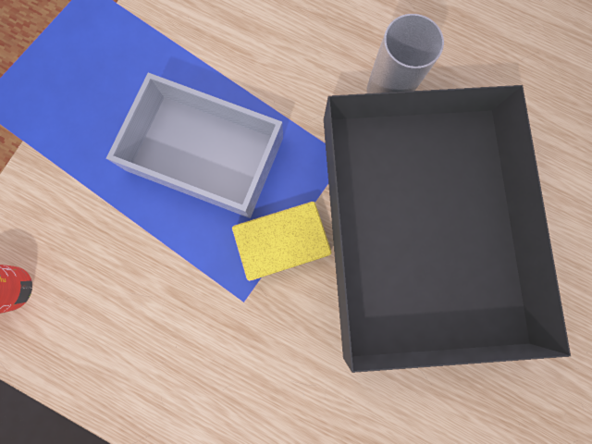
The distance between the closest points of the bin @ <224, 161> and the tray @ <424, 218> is 5.8 cm.
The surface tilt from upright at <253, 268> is 90°.
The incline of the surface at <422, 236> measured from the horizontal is 0°.
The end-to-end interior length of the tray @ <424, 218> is 32.1 cm.
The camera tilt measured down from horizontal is 81°.
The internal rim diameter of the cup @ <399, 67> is 6.4 cm.
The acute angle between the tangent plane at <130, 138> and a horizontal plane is 90°.
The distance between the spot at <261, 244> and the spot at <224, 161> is 13.1 cm.
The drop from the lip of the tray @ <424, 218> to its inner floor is 6.4 cm.
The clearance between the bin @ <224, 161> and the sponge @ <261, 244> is 0.7 cm.
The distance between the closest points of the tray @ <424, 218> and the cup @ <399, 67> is 0.5 cm.
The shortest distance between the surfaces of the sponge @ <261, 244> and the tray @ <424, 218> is 0.6 cm.
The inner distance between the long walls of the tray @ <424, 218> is 24.0 cm.
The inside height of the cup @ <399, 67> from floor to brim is 10.2 cm.
